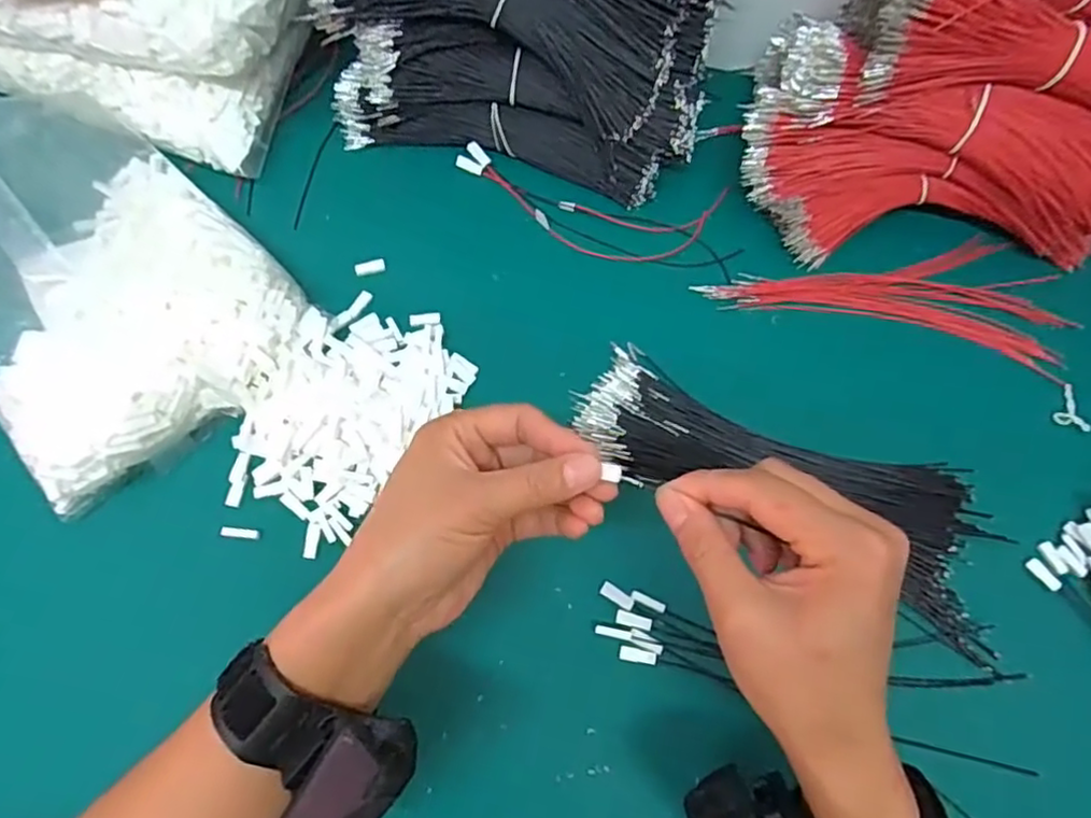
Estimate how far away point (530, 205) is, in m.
0.480
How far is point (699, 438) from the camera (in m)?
0.404
